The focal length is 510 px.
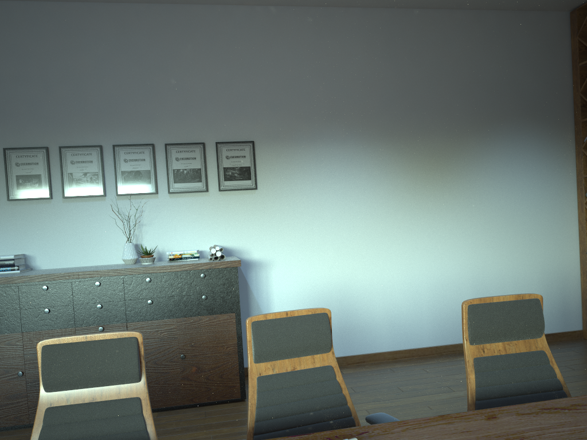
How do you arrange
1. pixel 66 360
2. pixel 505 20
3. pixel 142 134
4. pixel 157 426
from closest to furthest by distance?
pixel 66 360
pixel 157 426
pixel 142 134
pixel 505 20

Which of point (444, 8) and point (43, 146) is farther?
point (444, 8)

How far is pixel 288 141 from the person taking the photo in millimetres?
5163

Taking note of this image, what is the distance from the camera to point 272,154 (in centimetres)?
514

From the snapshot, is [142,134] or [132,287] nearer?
[132,287]

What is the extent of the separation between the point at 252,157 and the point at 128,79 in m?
1.39

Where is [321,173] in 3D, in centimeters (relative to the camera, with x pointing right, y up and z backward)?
(29, 72, -524)

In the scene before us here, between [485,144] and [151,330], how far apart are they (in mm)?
3985

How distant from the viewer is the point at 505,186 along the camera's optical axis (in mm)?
5624

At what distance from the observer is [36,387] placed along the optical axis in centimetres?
409

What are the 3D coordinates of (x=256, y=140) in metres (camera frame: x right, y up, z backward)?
(-0.37, 1.04, -5.10)

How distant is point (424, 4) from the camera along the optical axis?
5298mm

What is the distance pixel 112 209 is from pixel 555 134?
4.83 metres

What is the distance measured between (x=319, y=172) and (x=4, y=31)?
3210 mm

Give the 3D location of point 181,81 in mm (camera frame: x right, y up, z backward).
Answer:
(-1093, 1579, -4953)

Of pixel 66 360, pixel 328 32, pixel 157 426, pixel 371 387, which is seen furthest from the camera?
pixel 328 32

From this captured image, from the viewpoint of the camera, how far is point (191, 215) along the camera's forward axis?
16.4ft

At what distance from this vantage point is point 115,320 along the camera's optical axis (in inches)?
165

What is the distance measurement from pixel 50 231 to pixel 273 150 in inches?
88.9

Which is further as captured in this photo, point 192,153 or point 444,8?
point 444,8

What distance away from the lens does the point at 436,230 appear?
5484 mm

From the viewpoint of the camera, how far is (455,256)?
218 inches

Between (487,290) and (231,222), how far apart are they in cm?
291
